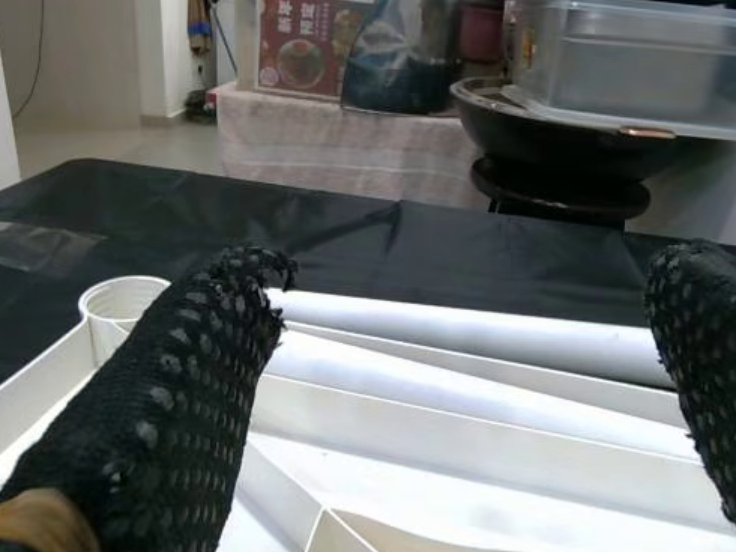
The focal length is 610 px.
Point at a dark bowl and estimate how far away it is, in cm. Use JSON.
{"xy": [503, 128], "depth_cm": 81.3}
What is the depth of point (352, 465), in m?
0.283
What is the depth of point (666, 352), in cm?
9.4
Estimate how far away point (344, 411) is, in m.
0.294
